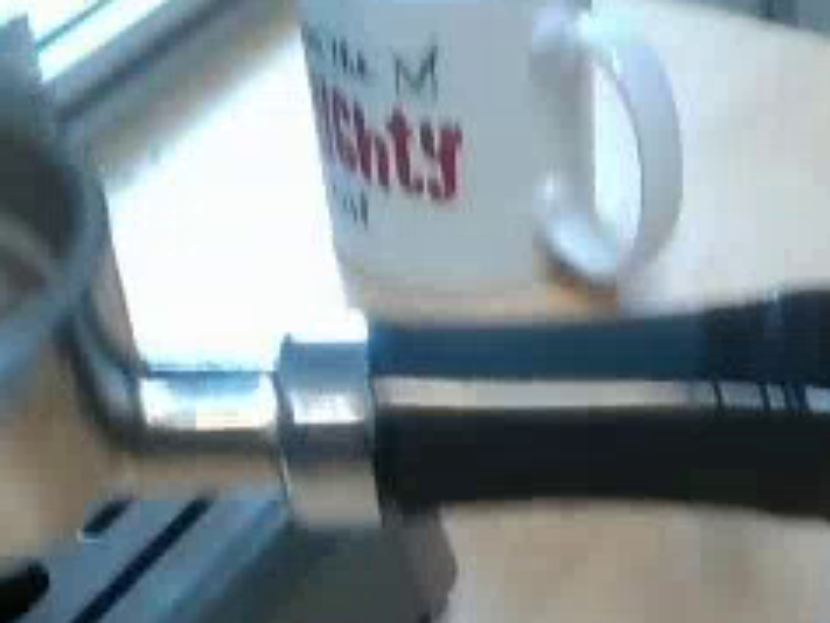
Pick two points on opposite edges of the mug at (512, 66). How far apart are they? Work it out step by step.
Real size ≈ 9.6 cm
Opposite edges: (314, 95), (651, 47)
Size in pixels = √((651 − 314)² + (95 − 47)²) = 340 px
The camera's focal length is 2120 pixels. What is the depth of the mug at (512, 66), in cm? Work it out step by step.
Distance from the camera = focal length × real size / size in pixels = 2120 × 9.6 / 340 = 59.9 cm
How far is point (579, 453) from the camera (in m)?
0.27
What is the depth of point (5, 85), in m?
0.57
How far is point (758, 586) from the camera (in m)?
0.52
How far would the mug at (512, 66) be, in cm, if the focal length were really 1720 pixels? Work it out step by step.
Distance from the camera = focal length × real size / size in pixels = 1720 × 9.6 / 340 = 48.6 cm
